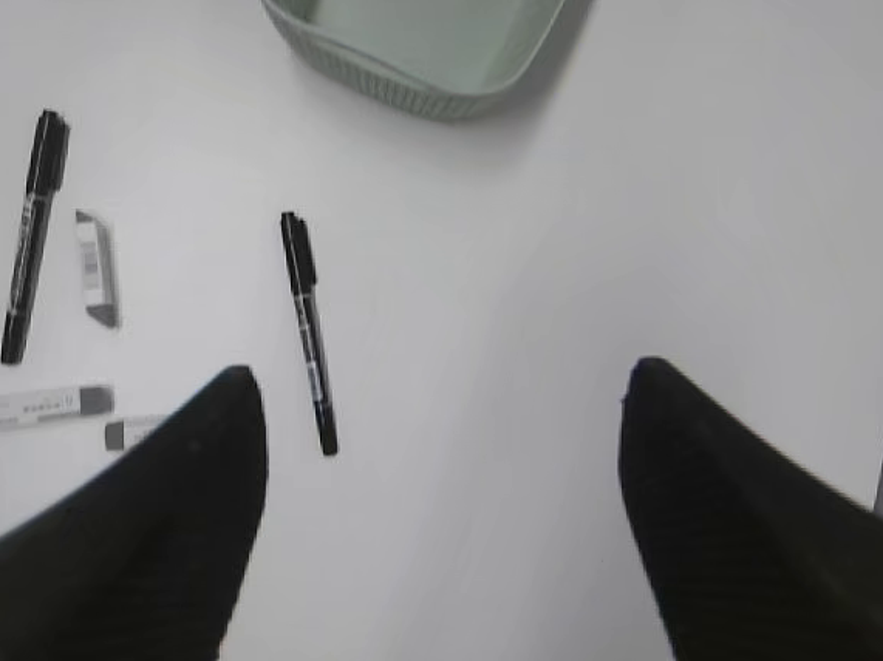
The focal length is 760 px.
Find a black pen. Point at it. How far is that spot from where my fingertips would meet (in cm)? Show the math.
Where the fingertips would meet: at (449, 419), depth ≈ 12.1 cm
Black pen: at (302, 267), depth ≈ 41.8 cm
Forward = object depth - fingertip depth = 41.8 - 12.1 = 29.7 cm
Right of the fingertips ≈ -8.4 cm
Down from the fingertips ≈ -2.1 cm
Straight-line distance = √(forward² + right² + down²) = √(29.7² + (-8.4)² + (-2.1)²) = 30.9 cm
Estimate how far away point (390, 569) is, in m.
0.418
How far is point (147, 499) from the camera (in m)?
0.081
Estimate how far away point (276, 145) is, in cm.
43.2
